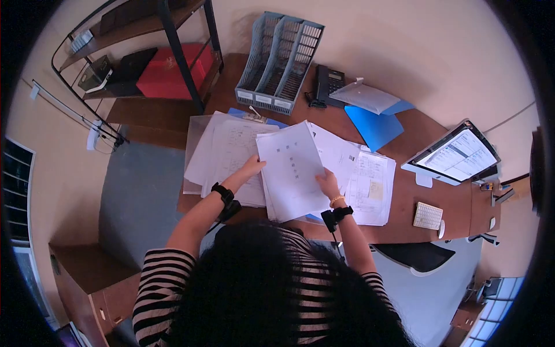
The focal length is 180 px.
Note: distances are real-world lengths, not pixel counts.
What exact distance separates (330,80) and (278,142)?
414mm

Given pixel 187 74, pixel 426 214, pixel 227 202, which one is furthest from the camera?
pixel 426 214

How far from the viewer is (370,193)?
0.64 meters

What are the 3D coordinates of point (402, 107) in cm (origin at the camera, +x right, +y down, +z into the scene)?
(54.6, -27.3, 57.0)

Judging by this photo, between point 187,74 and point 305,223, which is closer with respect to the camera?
point 187,74

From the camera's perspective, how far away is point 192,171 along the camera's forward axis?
0.60m

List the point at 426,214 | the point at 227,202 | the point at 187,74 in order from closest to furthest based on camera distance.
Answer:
the point at 227,202
the point at 187,74
the point at 426,214

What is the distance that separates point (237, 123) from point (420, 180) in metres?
0.92

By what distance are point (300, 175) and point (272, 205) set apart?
138 mm

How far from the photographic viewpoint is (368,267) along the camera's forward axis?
0.35 meters

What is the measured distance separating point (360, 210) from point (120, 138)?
1.91 m

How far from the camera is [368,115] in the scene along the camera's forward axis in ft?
2.36

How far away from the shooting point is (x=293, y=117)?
69.1 cm

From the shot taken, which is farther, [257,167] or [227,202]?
[257,167]

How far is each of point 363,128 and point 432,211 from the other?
0.59 meters

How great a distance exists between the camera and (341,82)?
2.267ft

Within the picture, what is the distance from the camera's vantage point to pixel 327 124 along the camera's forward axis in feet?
2.26

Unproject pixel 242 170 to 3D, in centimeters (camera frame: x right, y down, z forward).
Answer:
(-8.2, -0.4, 45.8)

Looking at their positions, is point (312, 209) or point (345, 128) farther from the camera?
point (345, 128)

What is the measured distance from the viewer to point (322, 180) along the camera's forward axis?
52.7 centimetres

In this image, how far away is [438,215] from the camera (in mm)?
624

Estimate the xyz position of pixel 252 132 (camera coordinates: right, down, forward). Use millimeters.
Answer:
(-77, -146, 646)

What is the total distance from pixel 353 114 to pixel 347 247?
0.57 m
